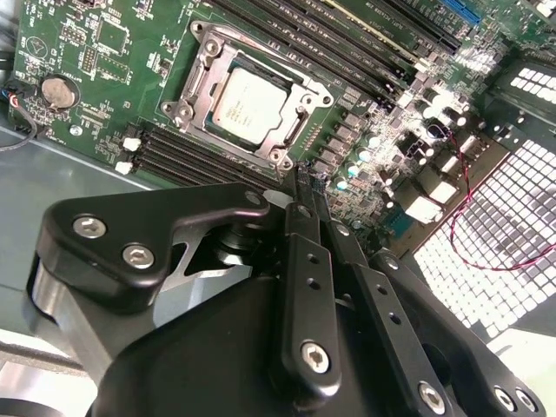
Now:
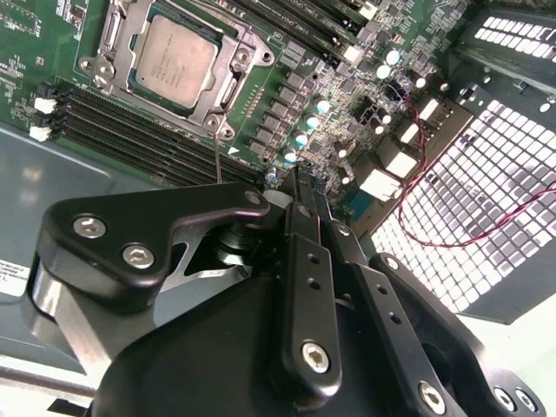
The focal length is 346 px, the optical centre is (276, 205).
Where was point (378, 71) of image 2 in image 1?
[424, 112]
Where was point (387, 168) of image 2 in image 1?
[429, 194]
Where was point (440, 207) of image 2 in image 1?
[482, 232]
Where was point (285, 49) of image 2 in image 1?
[343, 93]
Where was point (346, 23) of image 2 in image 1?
[398, 72]
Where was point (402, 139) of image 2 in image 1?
[443, 169]
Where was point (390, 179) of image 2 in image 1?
[431, 204]
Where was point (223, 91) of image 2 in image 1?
[288, 129]
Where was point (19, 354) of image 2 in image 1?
hidden
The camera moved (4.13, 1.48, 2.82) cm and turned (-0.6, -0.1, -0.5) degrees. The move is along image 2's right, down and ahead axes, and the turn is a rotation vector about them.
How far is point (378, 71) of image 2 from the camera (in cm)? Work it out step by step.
Match in image 1: (424, 112)
Lens distortion: small
With the camera's turn undone = (424, 112) rotated by (0.6, 0.1, 0.5) degrees = (426, 109)
Disparity in x = 426 - 378 = 48 px
Pixels from centre = 426 - 276 = 150 px
Depth = (focal length * move right - pixels from centre * move ahead) / disparity = (346 * 4.13 - 150 * 2.82) / 48 = (1428.98 - 423) / 48 = 1005.98 / 48 = 21.0 cm
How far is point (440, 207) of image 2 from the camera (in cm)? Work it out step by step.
Match in image 1: (482, 232)
Lens distortion: small
With the camera's turn undone = (482, 232) rotated by (0.6, 0.1, 0.5) degrees = (482, 230)
Disparity in x = 482 - 440 = 42 px
Pixels from centre = 482 - 276 = 206 px
Depth = (focal length * move right - pixels from centre * move ahead) / disparity = (346 * 4.13 - 206 * 2.82) / 42 = (1428.98 - 580.92) / 42 = 848.06 / 42 = 20.2 cm
